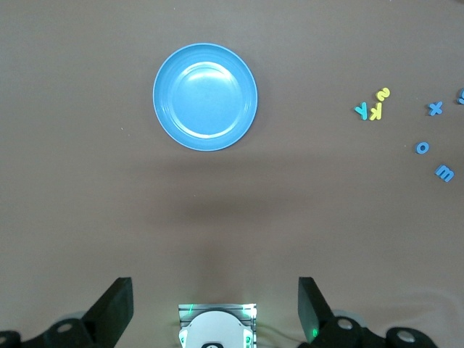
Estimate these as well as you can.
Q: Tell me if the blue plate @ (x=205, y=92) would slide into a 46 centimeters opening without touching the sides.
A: Yes.
